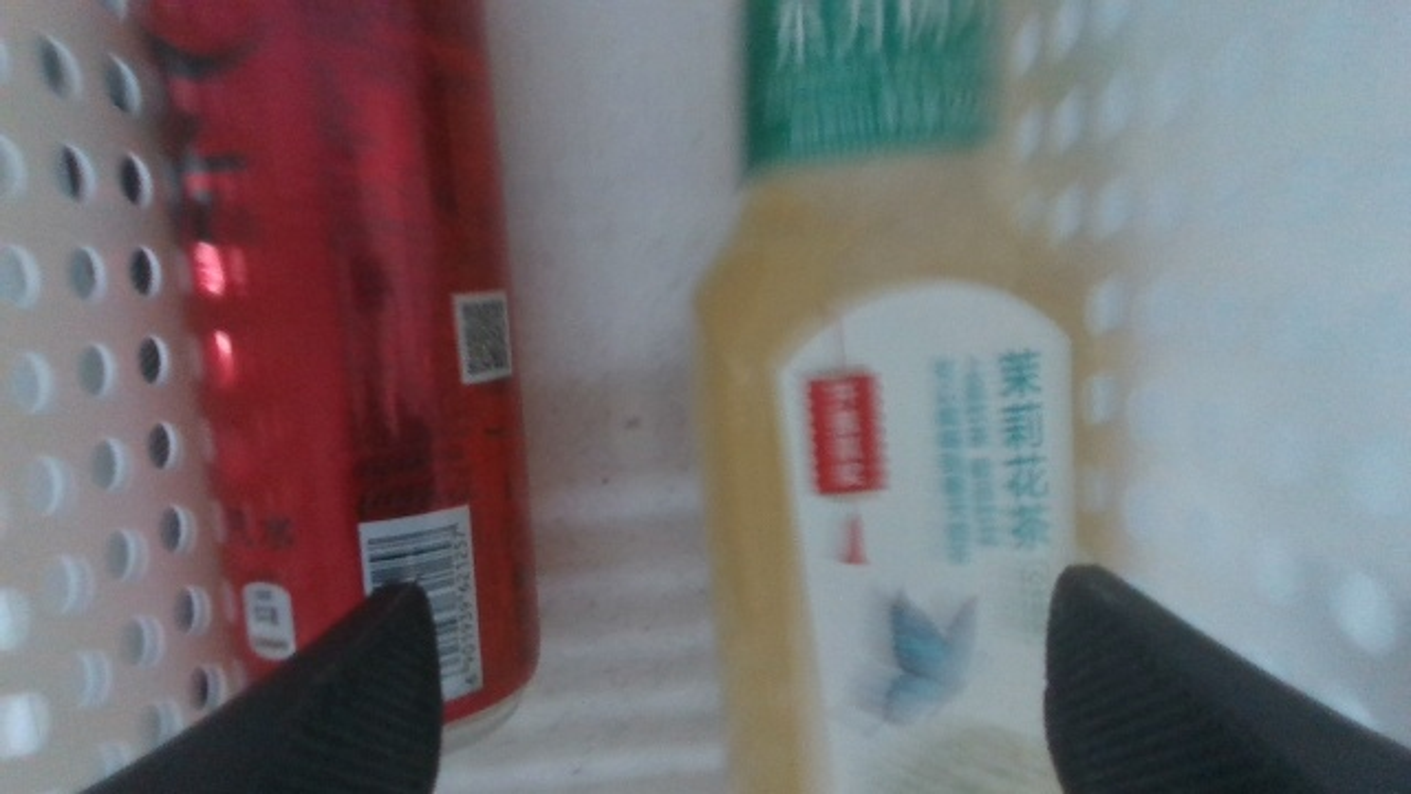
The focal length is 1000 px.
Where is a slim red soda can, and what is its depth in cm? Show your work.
Location: (331, 117)
Edges: (203, 382), (510, 348)
Size in the image = √((510 − 203)² + (382 − 348)²) = 309 px
Real size ≈ 5.3 cm
Distance = focal length × real size ÷ size in the image = 1000 × 5.3 ÷ 309 = 17.2 cm
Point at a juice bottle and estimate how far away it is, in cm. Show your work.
Location: (889, 309)
Edges: (701, 399), (1071, 394)
Size in the image = √((1071 − 701)² + (399 − 394)²) = 370 px
Real size ≈ 6.6 cm
Distance = focal length × real size ÷ size in the image = 1000 × 6.6 ÷ 370 = 17.8 cm
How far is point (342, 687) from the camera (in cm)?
9.4
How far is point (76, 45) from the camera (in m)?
0.16
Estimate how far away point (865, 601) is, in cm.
17.3
